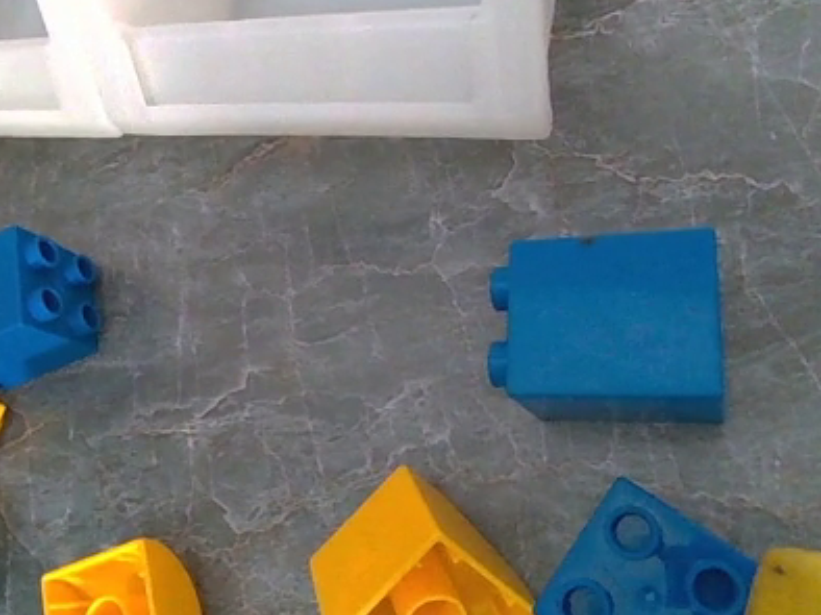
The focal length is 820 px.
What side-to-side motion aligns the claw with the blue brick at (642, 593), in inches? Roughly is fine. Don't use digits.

Two inches to the right

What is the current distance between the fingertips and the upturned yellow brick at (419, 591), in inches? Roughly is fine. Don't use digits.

Three inches

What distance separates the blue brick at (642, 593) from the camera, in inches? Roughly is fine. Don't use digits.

Six inches

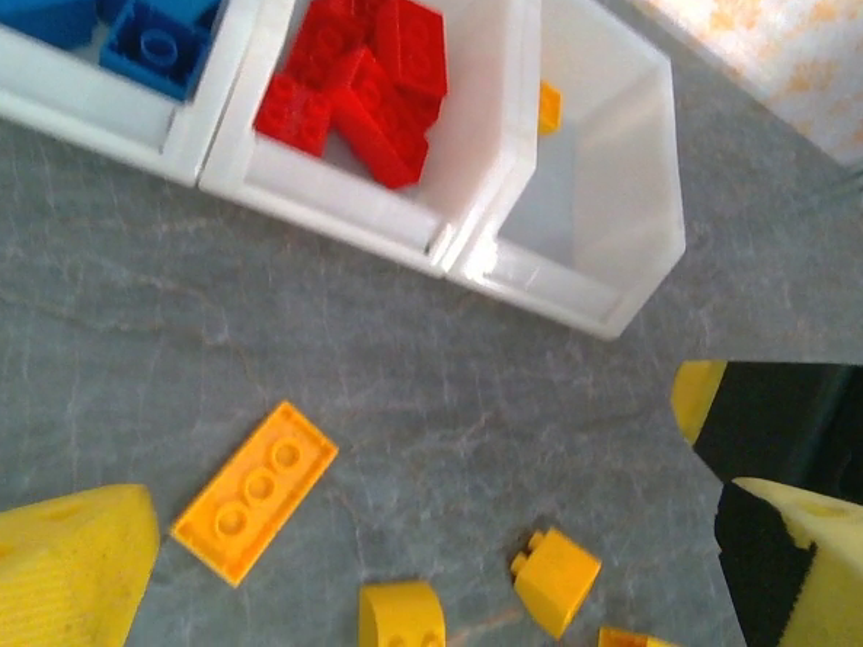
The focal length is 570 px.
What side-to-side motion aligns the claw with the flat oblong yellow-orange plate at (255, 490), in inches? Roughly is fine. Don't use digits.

Three inches to the left

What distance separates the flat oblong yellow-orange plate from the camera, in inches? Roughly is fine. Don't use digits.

Nine inches

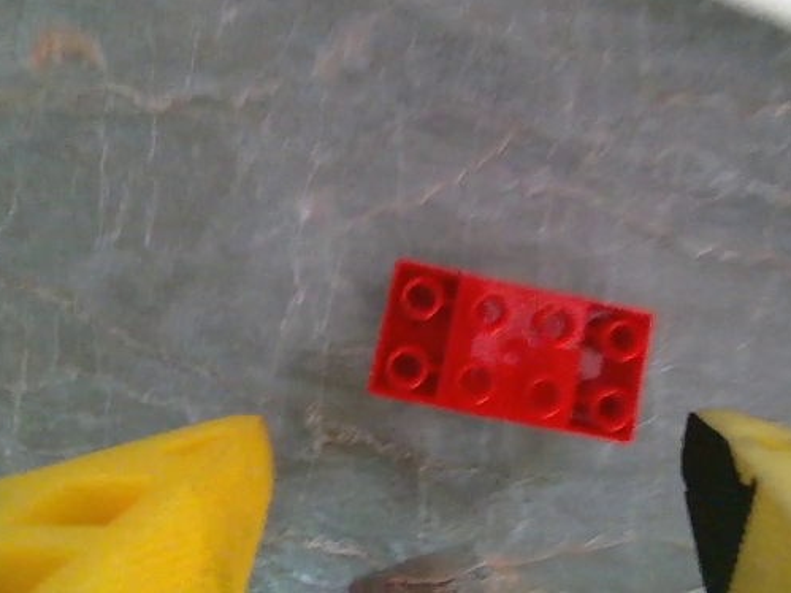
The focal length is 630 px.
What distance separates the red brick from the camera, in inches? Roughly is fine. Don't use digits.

Six inches

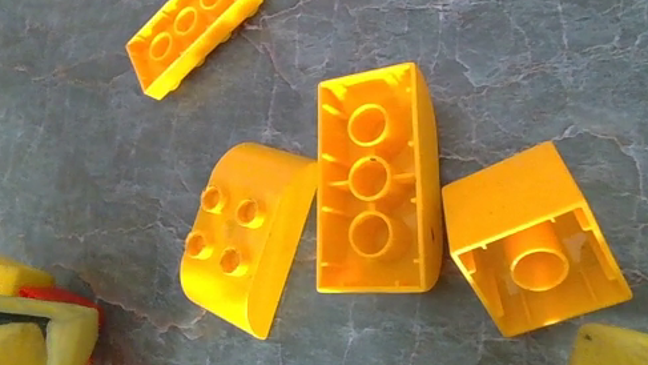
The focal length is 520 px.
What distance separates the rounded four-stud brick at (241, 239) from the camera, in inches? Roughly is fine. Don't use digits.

Seven inches

